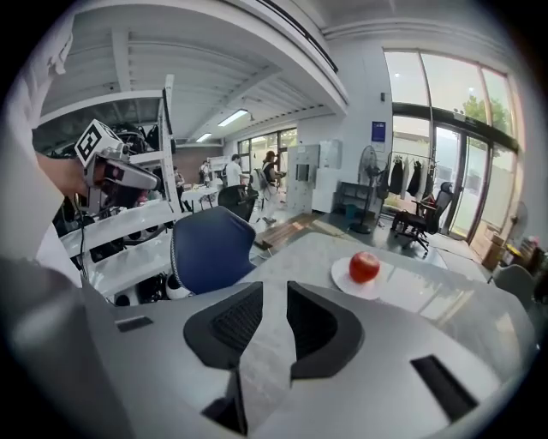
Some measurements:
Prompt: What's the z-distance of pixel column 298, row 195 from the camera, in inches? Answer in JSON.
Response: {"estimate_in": 134.2}

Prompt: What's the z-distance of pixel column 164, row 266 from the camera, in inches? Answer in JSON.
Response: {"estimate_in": 31.8}

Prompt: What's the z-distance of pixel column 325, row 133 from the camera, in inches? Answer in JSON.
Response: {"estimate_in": 111.8}

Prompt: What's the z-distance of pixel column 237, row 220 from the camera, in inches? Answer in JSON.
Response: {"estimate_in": 27.3}

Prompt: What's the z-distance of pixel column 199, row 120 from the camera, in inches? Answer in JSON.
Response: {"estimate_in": 121.2}

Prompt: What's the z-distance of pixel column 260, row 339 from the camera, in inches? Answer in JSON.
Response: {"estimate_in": 7.5}

